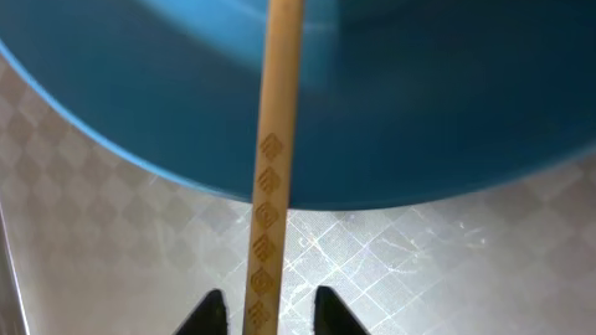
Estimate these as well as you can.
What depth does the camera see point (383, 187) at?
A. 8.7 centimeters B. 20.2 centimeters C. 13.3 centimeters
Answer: A
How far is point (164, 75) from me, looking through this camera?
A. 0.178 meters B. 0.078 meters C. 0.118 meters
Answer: C
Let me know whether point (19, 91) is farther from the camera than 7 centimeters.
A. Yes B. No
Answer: A
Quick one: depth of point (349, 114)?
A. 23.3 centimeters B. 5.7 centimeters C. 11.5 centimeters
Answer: C
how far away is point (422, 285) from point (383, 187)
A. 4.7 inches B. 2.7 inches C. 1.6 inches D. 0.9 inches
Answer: B
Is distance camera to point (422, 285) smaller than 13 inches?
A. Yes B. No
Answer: A
